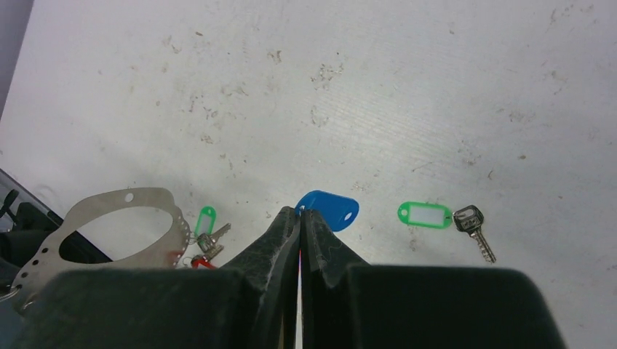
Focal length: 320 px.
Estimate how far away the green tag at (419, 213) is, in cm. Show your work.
Actual span ~ 4.8 cm
Endpoints: (398, 211), (451, 218)
Span in pixels = sqrt((451 - 398)**2 + (218 - 211)**2) = 53 px
Depth = focal length * actual span / span in pixels = 320 * 4.8 / 53 = 29.0 cm
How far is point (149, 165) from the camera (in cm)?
43.9
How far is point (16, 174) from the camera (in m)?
0.560
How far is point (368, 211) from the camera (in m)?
0.321
